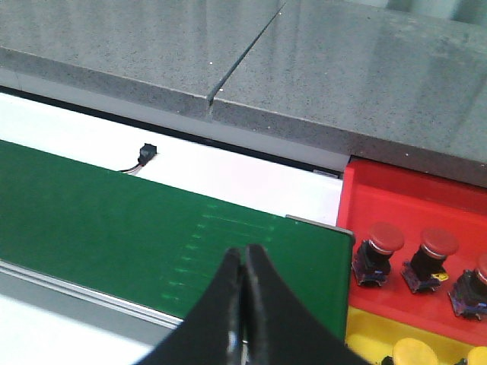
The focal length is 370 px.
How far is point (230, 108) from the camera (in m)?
0.56
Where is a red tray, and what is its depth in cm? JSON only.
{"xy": [413, 201], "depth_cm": 55.9}
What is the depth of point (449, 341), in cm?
36.9
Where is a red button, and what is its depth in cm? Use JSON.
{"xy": [438, 239], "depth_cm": 40.1}
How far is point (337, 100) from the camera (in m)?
0.59
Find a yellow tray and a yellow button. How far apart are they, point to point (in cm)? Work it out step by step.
Yellow tray: at (373, 334), depth ≈ 39.1 cm
Yellow button: at (409, 351), depth ≈ 31.0 cm
Gap in the image plane ≈ 2.1 cm
Depth gap = 39.1 - 31.0 = 8.1 cm
Distance = √(gap in the image plane² + depth gap²) = √(2.1² + 8.1²) = 8.4 cm
